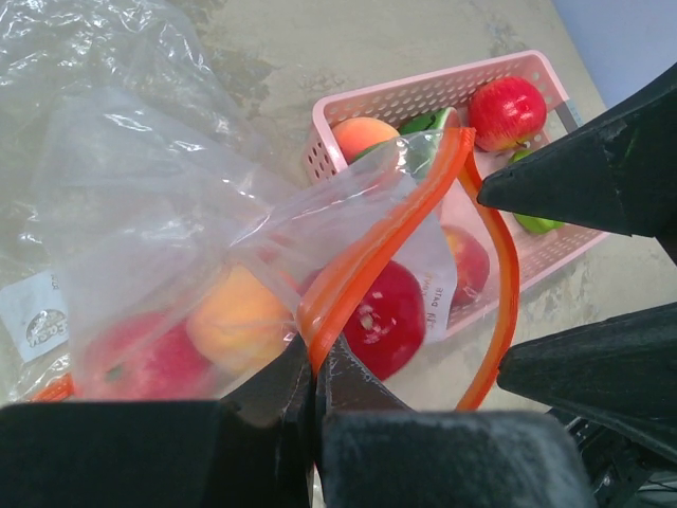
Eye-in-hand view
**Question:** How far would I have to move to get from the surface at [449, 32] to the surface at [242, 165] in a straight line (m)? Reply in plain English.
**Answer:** A string stretched from the surface at [449, 32] to the surface at [242, 165] would measure 0.339 m.

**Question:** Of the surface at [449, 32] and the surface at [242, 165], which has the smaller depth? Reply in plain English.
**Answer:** Looking at the surface at [449, 32] and the surface at [242, 165], the camera sits closer to the surface at [242, 165].

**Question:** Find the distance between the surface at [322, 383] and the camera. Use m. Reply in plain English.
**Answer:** The depth of the surface at [322, 383] is 0.087 m.

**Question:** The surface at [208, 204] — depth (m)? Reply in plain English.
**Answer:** The scene depth at the surface at [208, 204] is 0.342 m.

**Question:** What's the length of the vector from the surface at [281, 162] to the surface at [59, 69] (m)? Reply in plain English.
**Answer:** Taking depth into account, the surface at [281, 162] and the surface at [59, 69] are 0.195 m apart.

